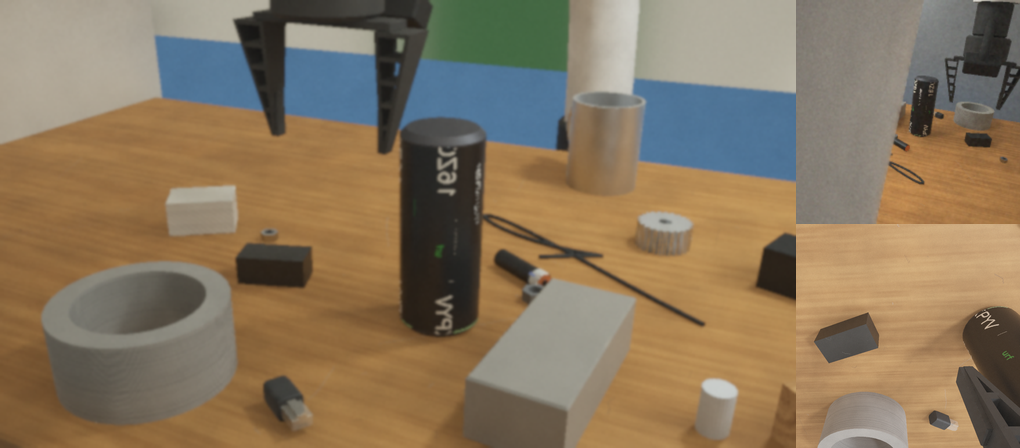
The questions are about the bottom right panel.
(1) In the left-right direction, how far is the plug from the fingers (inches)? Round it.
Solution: Right: 3 inches
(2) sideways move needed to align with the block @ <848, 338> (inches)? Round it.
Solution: Left: 1 inch
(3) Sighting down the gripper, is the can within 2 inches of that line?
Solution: No
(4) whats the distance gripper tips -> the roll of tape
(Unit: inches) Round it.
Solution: Around 5 inches
